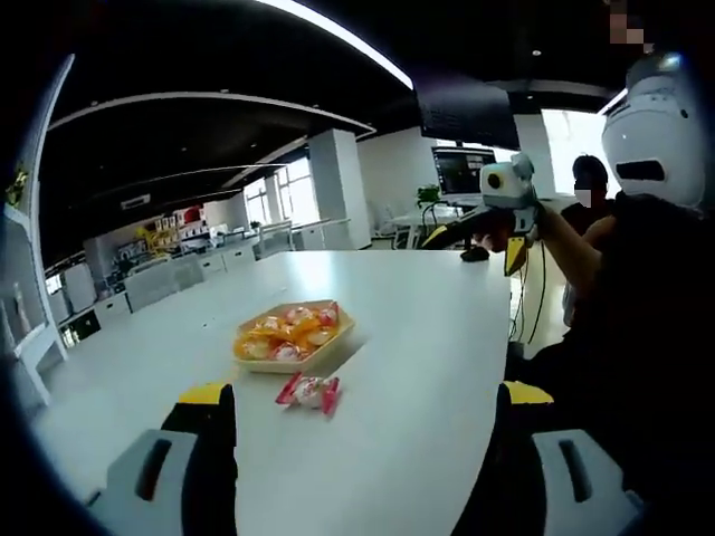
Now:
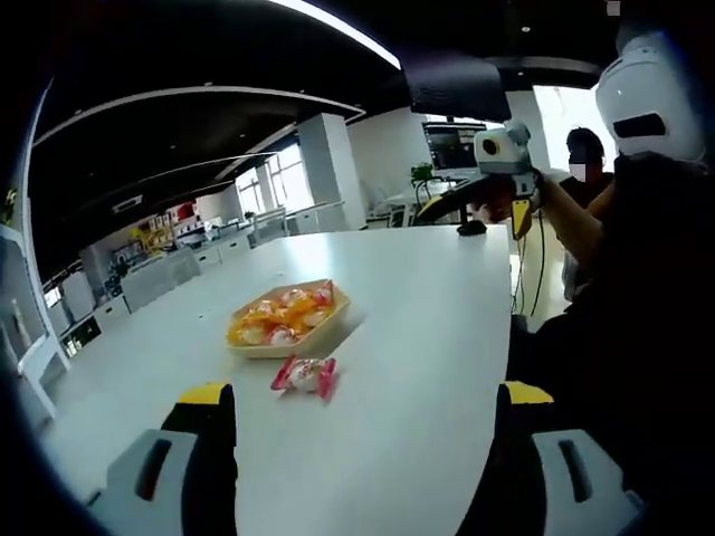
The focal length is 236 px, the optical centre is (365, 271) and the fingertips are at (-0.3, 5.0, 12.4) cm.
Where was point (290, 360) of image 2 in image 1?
[296, 377]
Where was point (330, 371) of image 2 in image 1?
[333, 389]
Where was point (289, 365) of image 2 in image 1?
[294, 382]
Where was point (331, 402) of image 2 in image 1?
[334, 418]
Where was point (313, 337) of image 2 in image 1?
[318, 356]
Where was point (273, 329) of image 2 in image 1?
[278, 346]
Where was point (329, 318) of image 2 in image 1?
[333, 339]
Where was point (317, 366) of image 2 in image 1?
[322, 385]
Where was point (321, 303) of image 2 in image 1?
[326, 323]
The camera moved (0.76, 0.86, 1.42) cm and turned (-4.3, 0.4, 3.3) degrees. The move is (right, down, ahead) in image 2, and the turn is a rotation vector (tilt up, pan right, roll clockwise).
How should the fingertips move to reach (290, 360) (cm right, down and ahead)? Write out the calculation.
Same point in image 1: (296, 377)
Lens distortion: too large to triangulate
Depth by eye ≈ 24.6 cm
Right of the camera ≈ -8.4 cm
Down from the camera ≈ 10.1 cm
Offset = (right, down, depth) − fingertips = (-8.4, 10.1, 24.6) − (-0.3, 5.0, 12.4) = (-8.1, 5.1, 12.2) cm
Would the fingertips close on that exact spot? no
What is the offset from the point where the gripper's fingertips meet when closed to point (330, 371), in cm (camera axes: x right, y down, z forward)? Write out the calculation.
Same point in image 1: (333, 389)
Lens distortion: small
With the camera's turn undone = (333, 389) rotated by (4.3, -0.4, -3.3) degrees = (339, 369)
Parallax in x = 339 − 330 = 9 px, too small to triangulate
Depth by eye ≈ 23.2 cm
Right of the camera ≈ -3.7 cm
Down from the camera ≈ 10.5 cm
Offset = (right, down, depth) − fingertips = (-3.7, 10.5, 23.2) − (-0.3, 5.0, 12.4) = (-3.4, 5.5, 10.8) cm
Would the fingertips close on that exact spot? no
